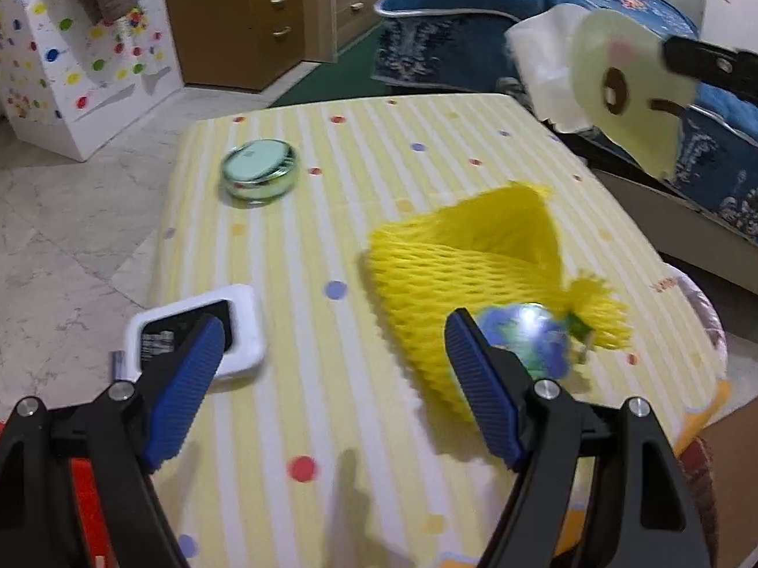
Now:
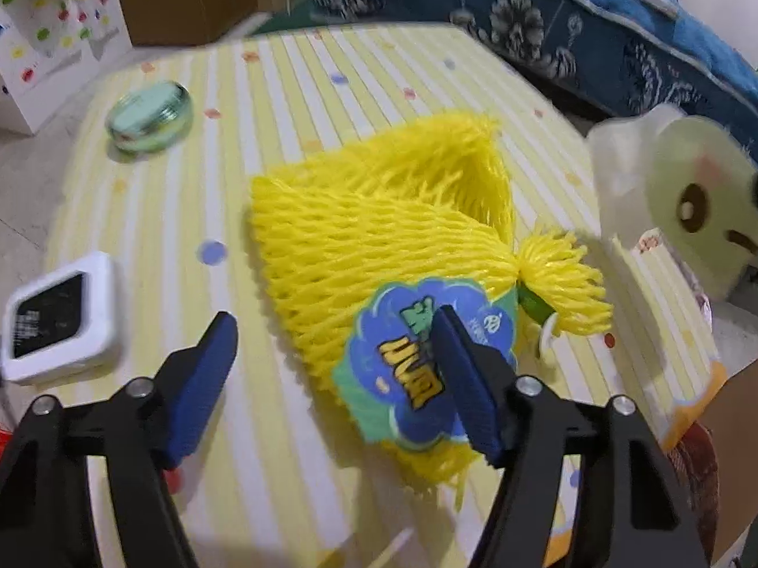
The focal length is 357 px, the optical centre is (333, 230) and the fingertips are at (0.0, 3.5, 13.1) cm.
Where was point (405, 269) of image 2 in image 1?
[492, 302]
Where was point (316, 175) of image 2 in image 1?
[418, 232]
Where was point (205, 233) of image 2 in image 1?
[328, 273]
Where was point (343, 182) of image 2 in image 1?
[439, 238]
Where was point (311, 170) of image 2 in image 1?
[414, 228]
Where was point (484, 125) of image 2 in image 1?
[539, 193]
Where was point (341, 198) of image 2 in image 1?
[440, 250]
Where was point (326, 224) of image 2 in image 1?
[432, 270]
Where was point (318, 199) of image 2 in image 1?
[423, 251]
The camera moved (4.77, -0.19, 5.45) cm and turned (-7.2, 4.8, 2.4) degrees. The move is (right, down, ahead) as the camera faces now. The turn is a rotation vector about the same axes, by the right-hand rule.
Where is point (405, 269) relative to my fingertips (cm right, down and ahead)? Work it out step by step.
Match in image 1: (492, 302)
Lens distortion: too large to triangulate
Estimated depth: about 14.0 cm
Right of the camera = (x - centre x) * depth / focal length = (405 - 333) * 14.0 / 357 = 2.8 cm
Down from the camera = (y - centre y) * depth / focal length = (269 - 230) * 14.0 / 357 = 1.5 cm
From the fingertips = (right, down, depth) - fingertips = (2.8, 1.5, 14.0) - (0.0, 3.5, 13.1) = (2.8, -2.0, 0.9) cm
If I closed now, would that point be between the fingertips? maybe
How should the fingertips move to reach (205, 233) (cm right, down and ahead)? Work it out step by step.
Match in image 1: (328, 273)
Lens distortion: small
Without the rotation = (328, 273) rotated by (7.2, -4.8, -2.4) degrees = (299, 229)
Shift in x = 299 - 205 = 94 px
Pixels from centre = 299 - 333 = -34 px
Depth = (focal length * move right - pixels from centre * move ahead) / shift = (357 * 4.77 - (-34) * 5.45) / 94 = (1702.89 - (-185.3)) / 94 = 1888.19 / 94 = 20.1 cm
Right of the camera: about -7.5 cm
Down from the camera: about 0.2 cm
From the fingertips = (right, down, depth) - fingertips = (-7.5, 0.2, 20.1) - (0.0, 3.5, 13.1) = (-7.5, -3.3, 7.0) cm
If I closed now, would that point be between the fingertips? no
